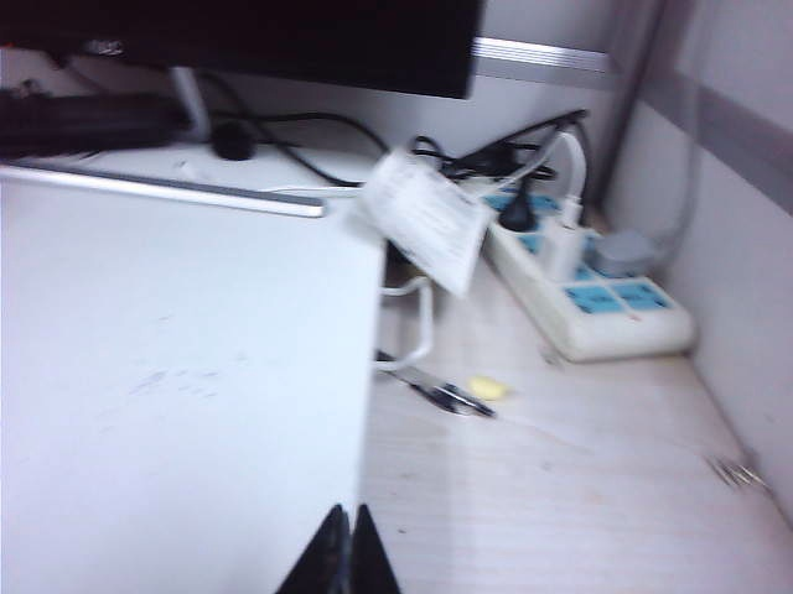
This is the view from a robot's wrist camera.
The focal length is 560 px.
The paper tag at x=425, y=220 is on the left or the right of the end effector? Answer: From what I can see, right.
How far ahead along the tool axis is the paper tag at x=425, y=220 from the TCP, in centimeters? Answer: Roughly 34.3 cm ahead of the tips.
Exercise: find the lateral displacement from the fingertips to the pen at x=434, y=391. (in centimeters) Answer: 2.4 cm right, more or less.
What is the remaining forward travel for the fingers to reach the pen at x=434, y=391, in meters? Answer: Looks like 0.213 m.
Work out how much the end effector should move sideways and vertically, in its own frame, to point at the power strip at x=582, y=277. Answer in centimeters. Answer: To line the gripper up with the power strip at x=582, y=277 in its own frame, it should move 14.0 cm right and 13.4 cm down.
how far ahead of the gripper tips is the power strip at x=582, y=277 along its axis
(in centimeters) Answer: About 31.8 cm, forward only.
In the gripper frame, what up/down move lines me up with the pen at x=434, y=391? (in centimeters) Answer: The gripper's vertical error to the pen at x=434, y=391, expressed in its own frame, is 15.9 cm down.
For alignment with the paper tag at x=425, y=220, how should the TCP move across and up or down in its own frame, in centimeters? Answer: In the gripper's frame, pointing the fingers straight at the paper tag at x=425, y=220 calls for a shift of 1.9 cm right and 9.8 cm down.
